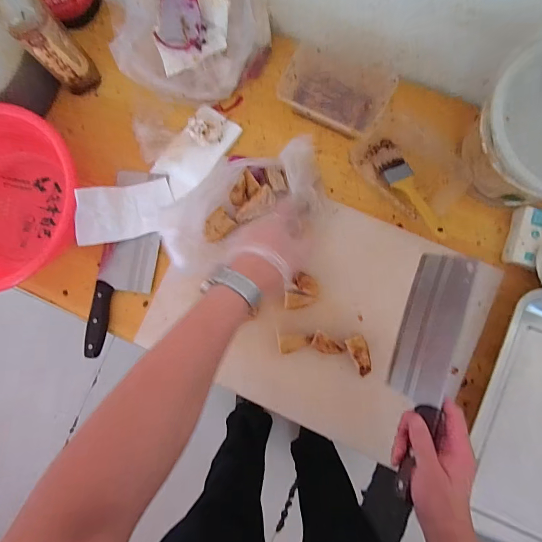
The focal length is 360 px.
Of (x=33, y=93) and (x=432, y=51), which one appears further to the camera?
(x=33, y=93)

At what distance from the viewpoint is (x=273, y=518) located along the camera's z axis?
1217 mm

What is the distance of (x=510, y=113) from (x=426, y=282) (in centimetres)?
24.2

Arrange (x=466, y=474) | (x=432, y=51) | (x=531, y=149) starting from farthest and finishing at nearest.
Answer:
(x=432, y=51) → (x=531, y=149) → (x=466, y=474)

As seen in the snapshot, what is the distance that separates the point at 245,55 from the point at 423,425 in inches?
23.08

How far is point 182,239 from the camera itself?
1.516ft

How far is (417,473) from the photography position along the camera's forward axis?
405mm

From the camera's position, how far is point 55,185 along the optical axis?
24.39 inches

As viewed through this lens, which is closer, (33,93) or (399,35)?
(399,35)

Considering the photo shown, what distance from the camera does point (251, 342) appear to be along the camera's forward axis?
0.58 m

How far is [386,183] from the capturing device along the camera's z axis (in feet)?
1.88

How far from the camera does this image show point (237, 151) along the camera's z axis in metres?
0.61

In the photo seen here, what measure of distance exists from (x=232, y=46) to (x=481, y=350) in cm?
62.0

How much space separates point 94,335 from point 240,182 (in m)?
0.34

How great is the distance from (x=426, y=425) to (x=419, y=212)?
0.28 meters

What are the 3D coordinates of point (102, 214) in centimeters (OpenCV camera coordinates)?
(-27.4, -9.4, 56.9)

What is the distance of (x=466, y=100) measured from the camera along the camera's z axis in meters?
0.58

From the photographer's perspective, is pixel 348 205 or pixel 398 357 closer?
pixel 398 357

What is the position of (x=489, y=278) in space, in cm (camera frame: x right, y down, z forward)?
(33.8, 1.0, 56.3)

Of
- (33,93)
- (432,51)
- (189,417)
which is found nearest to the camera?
(189,417)

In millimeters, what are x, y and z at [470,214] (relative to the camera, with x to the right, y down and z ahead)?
(323, -93, 582)

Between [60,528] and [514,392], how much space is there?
2.083 ft

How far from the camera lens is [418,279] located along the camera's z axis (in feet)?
1.66
